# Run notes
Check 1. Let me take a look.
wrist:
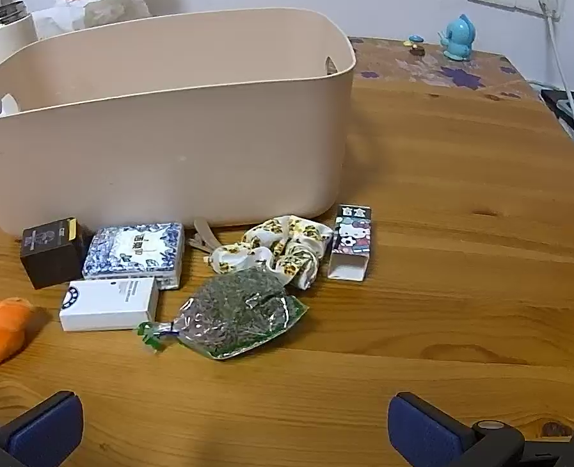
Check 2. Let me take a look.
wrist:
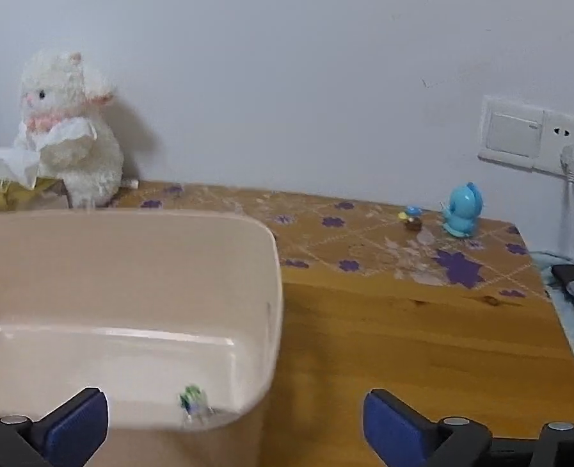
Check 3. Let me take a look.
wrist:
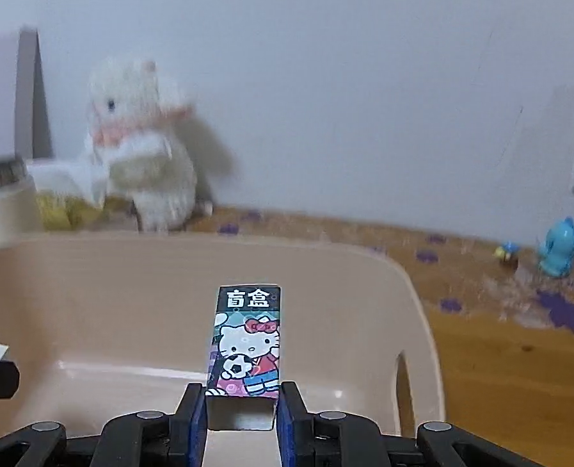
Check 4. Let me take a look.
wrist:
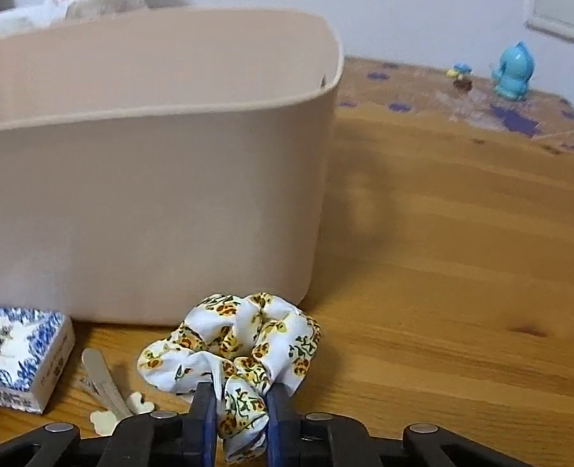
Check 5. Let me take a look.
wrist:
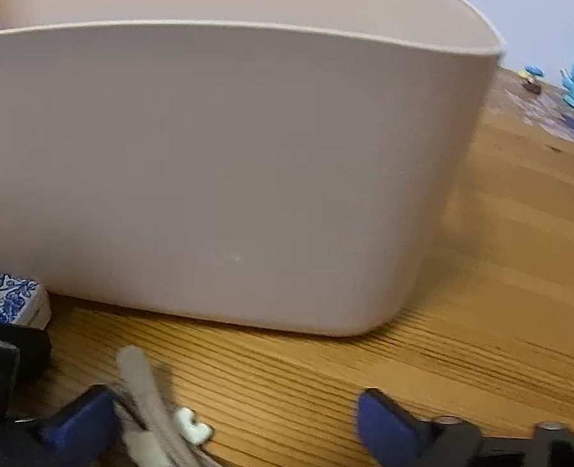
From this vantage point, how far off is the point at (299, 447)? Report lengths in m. Approx. 0.147 meters.
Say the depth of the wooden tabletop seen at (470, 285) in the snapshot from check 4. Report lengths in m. Approx. 0.261 meters.
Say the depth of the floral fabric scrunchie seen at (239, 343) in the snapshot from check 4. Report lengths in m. Approx. 0.147 meters.
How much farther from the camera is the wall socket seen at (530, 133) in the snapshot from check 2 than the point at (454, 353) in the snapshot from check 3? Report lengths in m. 0.201 meters.
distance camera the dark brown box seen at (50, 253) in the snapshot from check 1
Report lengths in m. Approx. 0.294 meters.
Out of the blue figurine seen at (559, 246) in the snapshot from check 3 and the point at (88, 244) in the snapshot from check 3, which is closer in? The point at (88, 244) in the snapshot from check 3.
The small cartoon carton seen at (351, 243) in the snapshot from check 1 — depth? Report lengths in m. Approx. 0.304 meters.
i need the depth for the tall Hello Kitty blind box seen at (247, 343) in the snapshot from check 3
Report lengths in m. Approx. 0.144 meters.
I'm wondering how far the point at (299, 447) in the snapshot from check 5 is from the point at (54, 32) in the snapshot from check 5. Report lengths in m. Approx. 0.144 meters.
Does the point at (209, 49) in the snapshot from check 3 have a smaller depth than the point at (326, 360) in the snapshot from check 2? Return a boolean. False
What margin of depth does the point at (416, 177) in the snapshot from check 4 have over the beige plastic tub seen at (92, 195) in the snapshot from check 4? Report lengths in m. Approx. 0.193 meters.
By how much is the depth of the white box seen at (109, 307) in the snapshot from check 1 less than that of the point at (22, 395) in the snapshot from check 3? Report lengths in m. 0.042 meters.
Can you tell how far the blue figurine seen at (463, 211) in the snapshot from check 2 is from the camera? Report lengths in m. Approx. 0.586 meters.
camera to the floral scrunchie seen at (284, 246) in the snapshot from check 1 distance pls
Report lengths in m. Approx. 0.309 meters.
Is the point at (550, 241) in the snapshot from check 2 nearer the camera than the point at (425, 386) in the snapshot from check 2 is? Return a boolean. False
